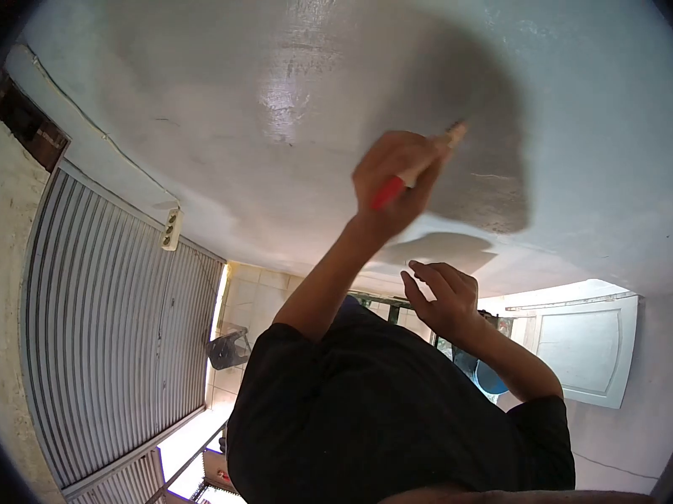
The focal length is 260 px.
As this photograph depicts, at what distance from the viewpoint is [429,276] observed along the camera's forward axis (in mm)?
306

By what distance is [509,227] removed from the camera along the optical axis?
0.56m

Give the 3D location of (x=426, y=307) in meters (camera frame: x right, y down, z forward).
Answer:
(0.121, 0.075, 0.330)

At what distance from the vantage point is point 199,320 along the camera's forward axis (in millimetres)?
2109

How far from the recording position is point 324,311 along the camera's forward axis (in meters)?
0.35

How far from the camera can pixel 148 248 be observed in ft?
4.25

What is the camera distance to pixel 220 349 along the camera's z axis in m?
1.95

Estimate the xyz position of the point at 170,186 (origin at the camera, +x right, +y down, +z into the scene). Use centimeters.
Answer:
(-57.3, -22.5, 74.1)

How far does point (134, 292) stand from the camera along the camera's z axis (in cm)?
120.2

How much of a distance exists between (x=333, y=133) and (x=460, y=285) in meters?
0.30

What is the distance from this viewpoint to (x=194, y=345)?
199.5 centimetres

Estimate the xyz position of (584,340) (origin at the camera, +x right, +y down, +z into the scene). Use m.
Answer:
(1.828, 0.664, 1.157)

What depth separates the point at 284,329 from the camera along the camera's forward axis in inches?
14.58
